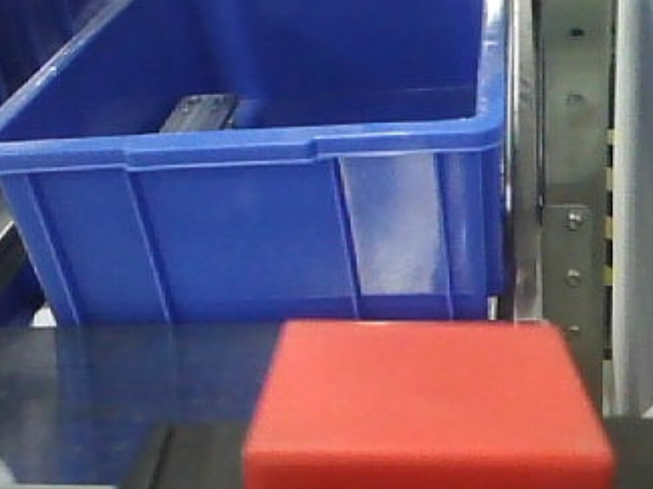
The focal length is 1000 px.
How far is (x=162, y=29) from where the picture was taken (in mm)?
957

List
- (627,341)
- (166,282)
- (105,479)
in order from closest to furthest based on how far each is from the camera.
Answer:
(105,479), (166,282), (627,341)

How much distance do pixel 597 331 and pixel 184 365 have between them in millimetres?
301

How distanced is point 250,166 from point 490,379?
540 mm

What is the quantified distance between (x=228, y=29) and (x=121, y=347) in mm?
469

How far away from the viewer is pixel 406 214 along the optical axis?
63.1 cm

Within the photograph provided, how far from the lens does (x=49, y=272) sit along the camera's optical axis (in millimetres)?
697

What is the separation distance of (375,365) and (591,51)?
63.8 centimetres

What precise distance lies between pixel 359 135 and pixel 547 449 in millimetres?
517

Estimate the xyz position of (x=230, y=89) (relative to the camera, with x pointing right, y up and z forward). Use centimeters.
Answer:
(-10.1, 16.6, 107.4)

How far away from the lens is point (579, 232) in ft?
2.40

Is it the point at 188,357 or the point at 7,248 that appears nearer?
the point at 188,357

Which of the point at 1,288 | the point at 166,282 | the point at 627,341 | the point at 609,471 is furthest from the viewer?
the point at 627,341

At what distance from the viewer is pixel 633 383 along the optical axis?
0.97 metres

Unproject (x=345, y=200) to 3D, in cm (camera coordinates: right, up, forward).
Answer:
(1.2, 2.8, 63.1)

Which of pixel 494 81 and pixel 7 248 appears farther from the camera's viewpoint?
pixel 7 248

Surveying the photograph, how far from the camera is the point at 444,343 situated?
102 millimetres

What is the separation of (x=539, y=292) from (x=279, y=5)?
47.9 cm

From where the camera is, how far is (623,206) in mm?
971

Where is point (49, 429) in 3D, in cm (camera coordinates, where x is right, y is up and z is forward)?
(-15.8, -10.6, 59.7)

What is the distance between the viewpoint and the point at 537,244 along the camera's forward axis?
74.4cm

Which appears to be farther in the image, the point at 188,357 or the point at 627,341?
the point at 627,341

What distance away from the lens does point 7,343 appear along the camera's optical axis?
2.291 ft
